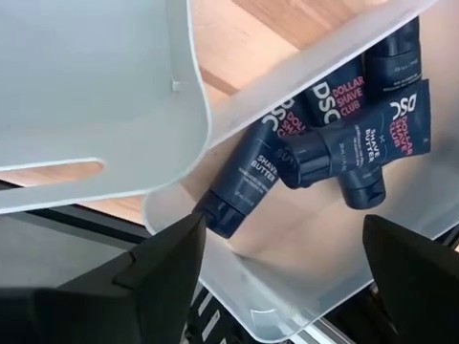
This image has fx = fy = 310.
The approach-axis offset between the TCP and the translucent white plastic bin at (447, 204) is 83 millimetres.
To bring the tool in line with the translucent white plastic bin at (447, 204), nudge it right.
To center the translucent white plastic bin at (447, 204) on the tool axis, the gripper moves 112 millimetres to the right and 33 millimetres down.
